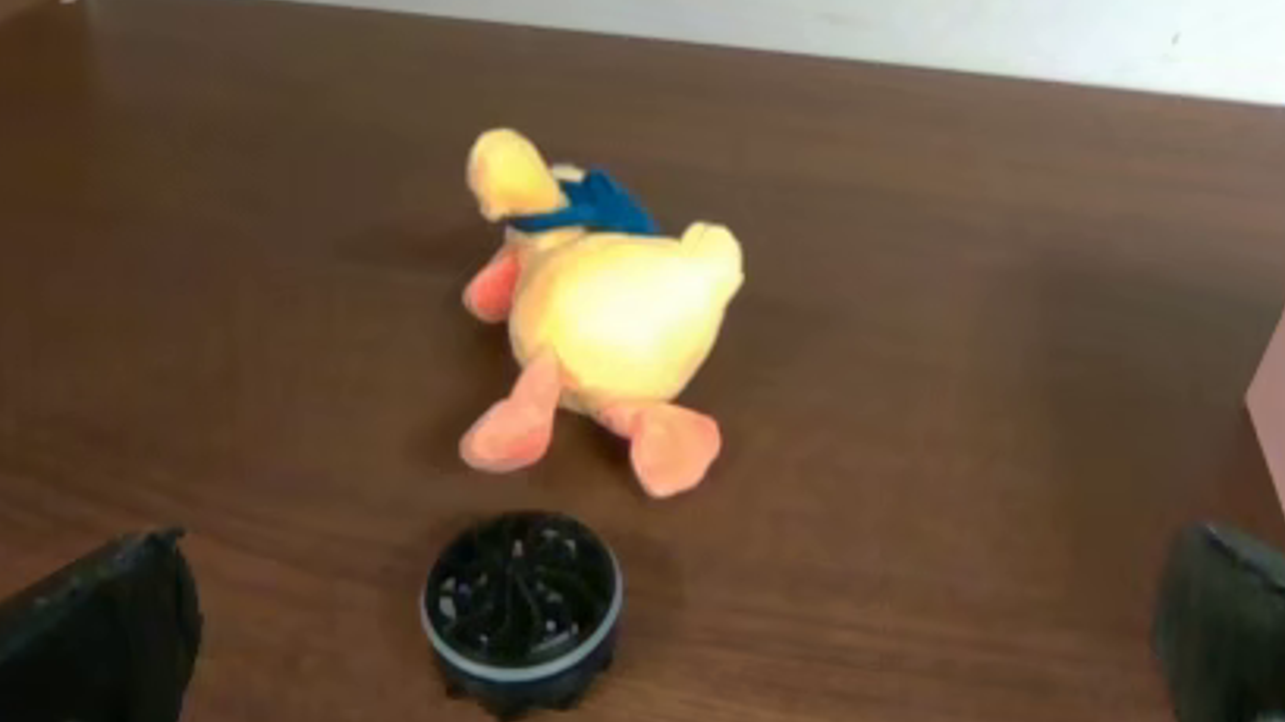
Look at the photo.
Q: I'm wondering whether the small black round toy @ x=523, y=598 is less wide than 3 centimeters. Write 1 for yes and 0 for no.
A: 0
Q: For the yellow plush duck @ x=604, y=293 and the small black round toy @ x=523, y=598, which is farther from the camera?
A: The yellow plush duck
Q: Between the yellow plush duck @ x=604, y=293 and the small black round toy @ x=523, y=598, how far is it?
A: 9.8 centimeters
